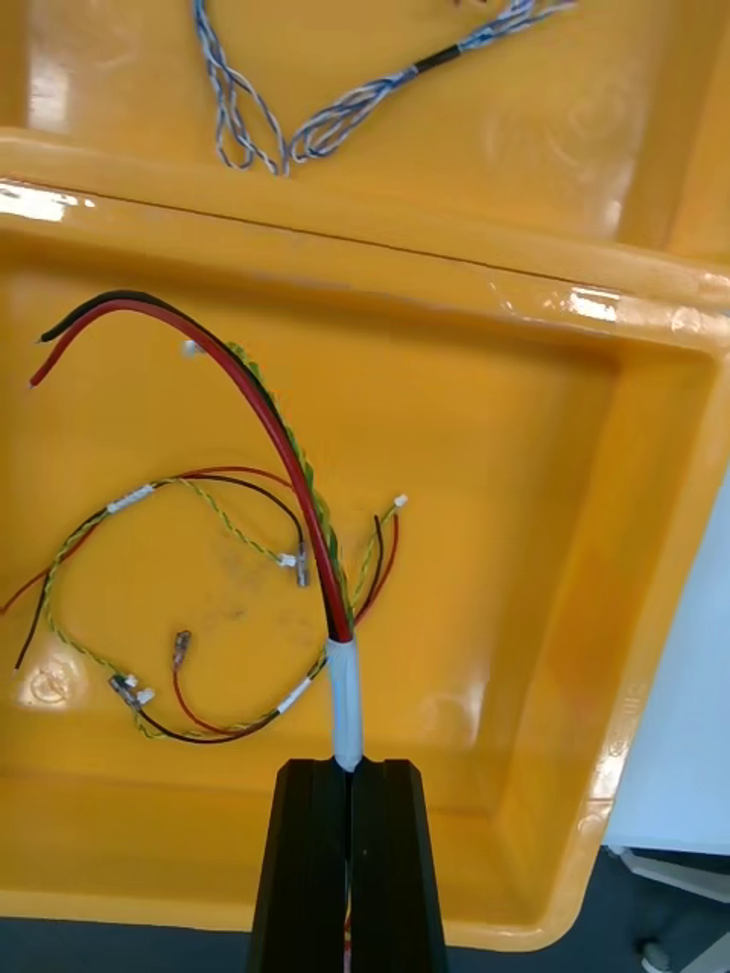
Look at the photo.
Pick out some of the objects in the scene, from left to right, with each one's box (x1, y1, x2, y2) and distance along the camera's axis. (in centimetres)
1. yellow plastic tray: [0, 0, 730, 950]; 20.8 cm
2. blue and white twisted cable: [193, 0, 287, 175]; 23.9 cm
3. blue and white twisted cable: [289, 0, 576, 163]; 24.6 cm

